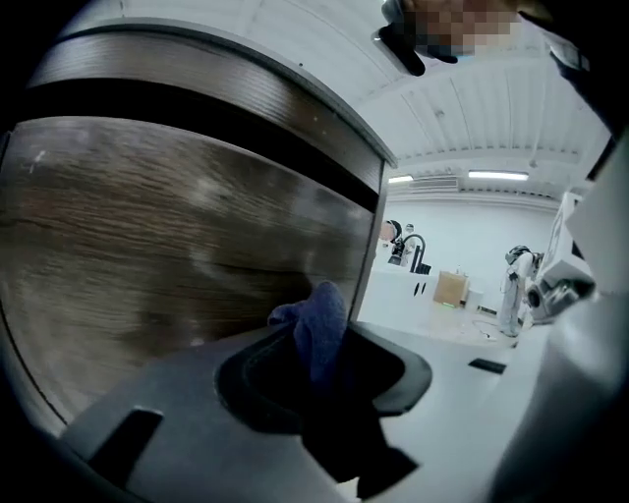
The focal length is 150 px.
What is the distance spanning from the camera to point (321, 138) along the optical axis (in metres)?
0.101

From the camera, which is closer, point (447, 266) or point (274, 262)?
point (274, 262)

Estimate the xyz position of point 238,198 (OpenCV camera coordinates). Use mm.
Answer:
(-47, -31, 79)

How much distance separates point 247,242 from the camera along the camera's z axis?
0.087 m

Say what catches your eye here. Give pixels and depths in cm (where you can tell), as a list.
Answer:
- cabinet door [148, 247]
- cloth [320, 319]: 8.0 cm

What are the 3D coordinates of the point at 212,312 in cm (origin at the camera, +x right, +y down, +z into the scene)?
(-6.7, 4.0, 7.9)

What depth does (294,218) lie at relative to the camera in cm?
10.4

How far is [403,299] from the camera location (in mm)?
814

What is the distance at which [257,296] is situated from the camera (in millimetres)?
96

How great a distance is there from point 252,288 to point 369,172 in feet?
0.512

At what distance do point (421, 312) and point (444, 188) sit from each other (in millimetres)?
3496

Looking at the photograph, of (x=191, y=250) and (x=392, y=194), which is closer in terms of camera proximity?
(x=191, y=250)

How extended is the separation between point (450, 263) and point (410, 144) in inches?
110.84

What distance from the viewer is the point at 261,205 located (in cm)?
8.9

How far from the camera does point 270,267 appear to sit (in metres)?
0.099

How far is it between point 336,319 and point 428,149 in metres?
3.721

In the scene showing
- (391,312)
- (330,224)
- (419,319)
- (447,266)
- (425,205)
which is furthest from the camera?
(425,205)

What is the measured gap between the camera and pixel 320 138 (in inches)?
3.96
